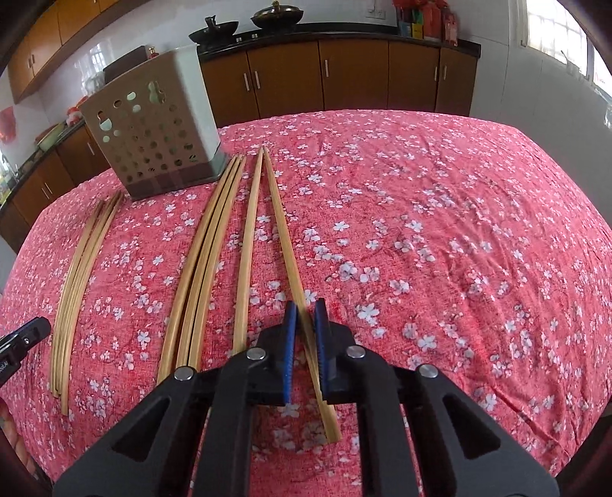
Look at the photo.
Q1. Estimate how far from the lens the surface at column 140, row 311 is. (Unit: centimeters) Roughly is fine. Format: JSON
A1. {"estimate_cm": 13}

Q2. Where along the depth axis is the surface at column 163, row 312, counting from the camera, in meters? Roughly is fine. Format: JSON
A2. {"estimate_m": 0.13}

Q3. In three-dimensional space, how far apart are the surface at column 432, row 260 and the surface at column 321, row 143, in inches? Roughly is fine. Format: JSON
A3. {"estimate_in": 7}

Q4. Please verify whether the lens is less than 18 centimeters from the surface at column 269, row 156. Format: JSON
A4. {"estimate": false}

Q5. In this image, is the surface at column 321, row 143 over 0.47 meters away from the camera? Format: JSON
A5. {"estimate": false}

